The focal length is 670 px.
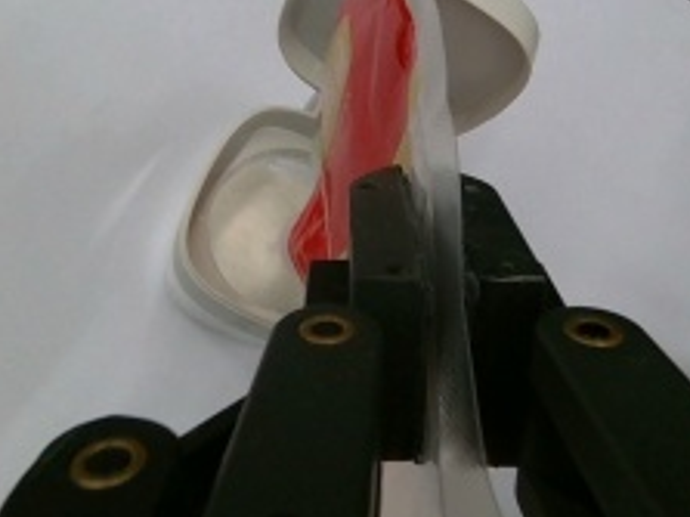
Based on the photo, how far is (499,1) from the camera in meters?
0.174

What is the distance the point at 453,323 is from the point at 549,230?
30.8 centimetres

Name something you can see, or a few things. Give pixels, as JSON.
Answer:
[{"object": "red-and-white food pouch", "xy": [375, 78]}, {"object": "open white clamshell container", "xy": [236, 236]}]

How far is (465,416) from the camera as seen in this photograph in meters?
0.082

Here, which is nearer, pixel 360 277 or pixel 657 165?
pixel 360 277

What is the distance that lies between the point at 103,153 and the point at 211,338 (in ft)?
0.330

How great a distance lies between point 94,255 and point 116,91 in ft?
0.261

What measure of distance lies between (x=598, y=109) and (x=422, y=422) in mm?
354

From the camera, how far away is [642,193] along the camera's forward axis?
39.5 centimetres

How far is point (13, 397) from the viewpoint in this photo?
11.36 inches

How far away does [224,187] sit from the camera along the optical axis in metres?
0.253

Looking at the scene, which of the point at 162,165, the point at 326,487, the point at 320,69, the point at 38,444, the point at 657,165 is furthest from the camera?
the point at 657,165

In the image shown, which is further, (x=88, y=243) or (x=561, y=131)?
(x=561, y=131)

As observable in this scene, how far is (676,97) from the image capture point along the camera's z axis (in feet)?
1.348

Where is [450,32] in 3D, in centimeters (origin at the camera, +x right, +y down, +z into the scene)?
(2.9, -6.3, 18.2)

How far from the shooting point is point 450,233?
88 mm

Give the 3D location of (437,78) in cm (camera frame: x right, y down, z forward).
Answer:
(1.4, -2.8, 10.2)

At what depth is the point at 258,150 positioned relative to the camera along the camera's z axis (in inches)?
9.69
